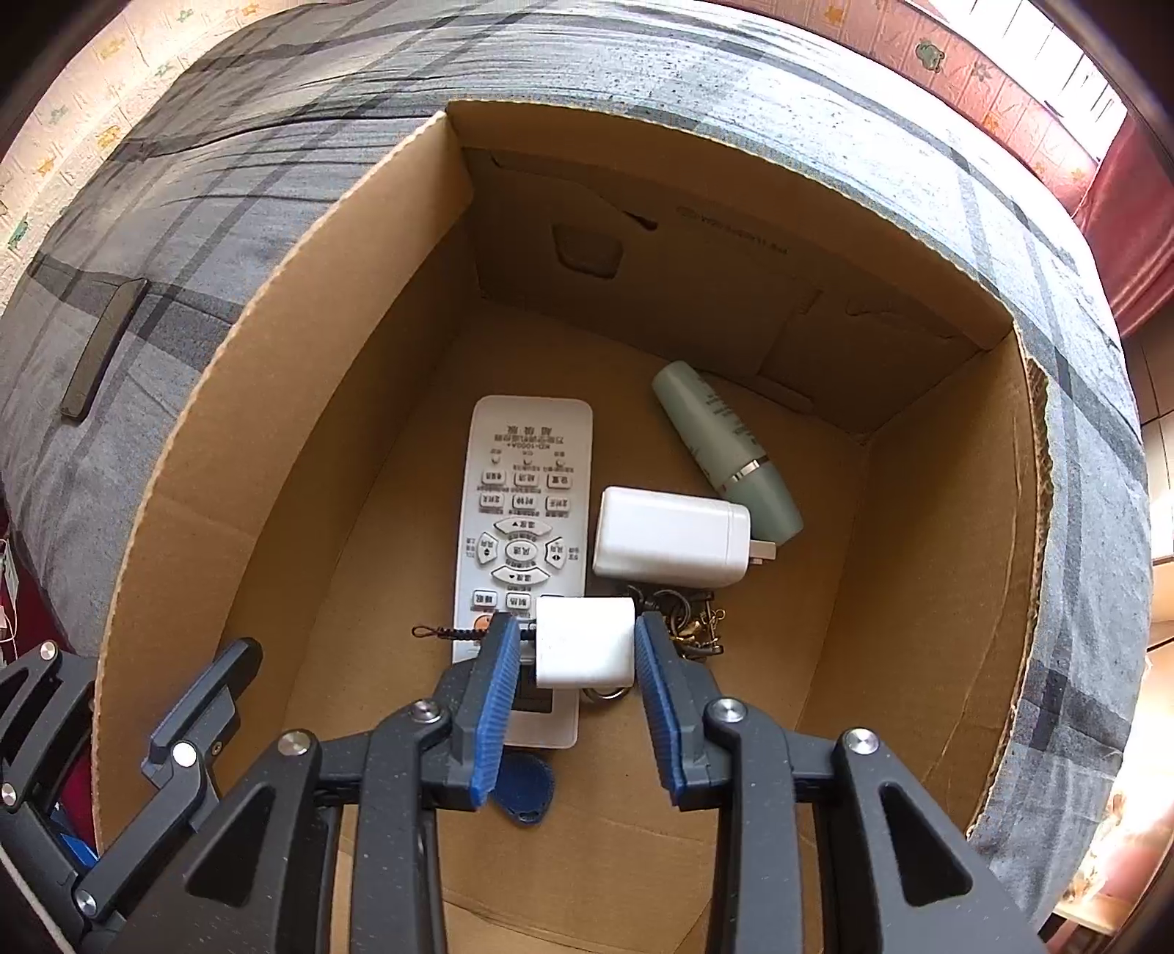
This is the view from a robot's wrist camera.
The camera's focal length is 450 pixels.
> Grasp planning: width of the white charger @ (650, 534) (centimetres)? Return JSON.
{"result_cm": 3.0}
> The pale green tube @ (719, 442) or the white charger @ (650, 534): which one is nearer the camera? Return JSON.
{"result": "white charger"}
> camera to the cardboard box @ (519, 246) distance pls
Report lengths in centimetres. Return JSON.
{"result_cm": 16.8}
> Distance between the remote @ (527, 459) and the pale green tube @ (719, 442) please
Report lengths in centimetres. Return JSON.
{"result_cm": 7.4}
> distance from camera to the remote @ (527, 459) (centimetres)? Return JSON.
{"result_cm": 16.4}
